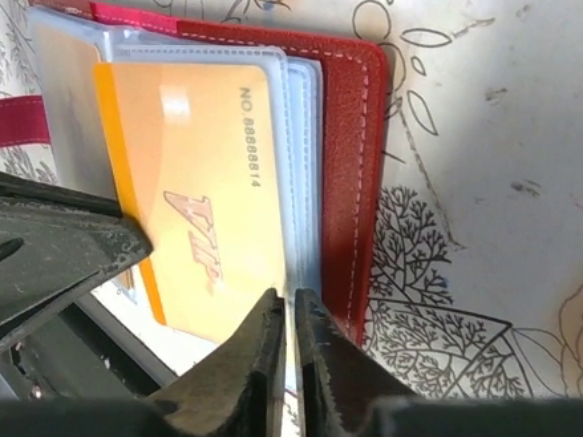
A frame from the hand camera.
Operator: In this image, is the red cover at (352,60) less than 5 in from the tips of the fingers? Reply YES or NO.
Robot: YES
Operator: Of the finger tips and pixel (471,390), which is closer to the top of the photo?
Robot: the finger tips
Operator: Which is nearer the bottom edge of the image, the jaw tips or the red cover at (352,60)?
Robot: the jaw tips
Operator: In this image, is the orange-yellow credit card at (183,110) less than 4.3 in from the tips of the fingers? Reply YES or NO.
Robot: YES
